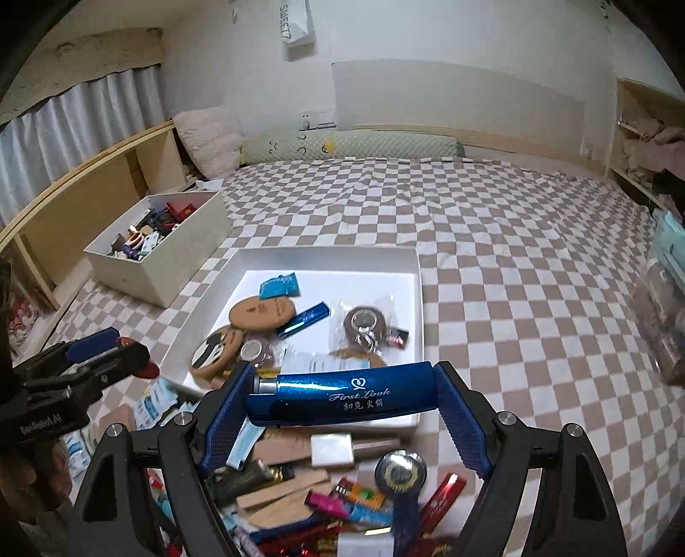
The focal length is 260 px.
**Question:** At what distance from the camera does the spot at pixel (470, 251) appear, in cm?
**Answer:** Approximately 44.6 cm.

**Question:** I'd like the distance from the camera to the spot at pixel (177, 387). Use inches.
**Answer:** About 10.5 in.

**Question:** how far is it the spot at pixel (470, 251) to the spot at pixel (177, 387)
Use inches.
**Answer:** They're about 20.3 in apart.

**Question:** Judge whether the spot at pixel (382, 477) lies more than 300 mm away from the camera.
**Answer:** No.

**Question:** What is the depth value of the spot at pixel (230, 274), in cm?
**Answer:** The spot at pixel (230, 274) sits about 43.2 cm away.

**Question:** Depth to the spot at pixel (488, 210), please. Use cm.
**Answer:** 55.1 cm from the camera.

